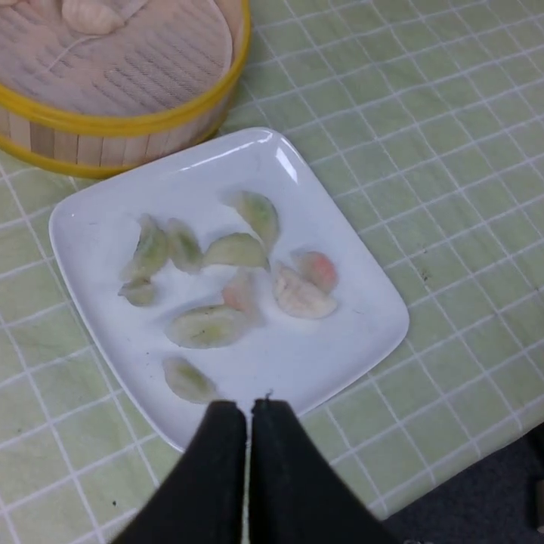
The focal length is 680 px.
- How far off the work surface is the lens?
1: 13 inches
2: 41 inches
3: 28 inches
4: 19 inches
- 4
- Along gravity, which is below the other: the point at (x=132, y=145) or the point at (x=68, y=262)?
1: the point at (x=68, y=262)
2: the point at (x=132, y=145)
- 1
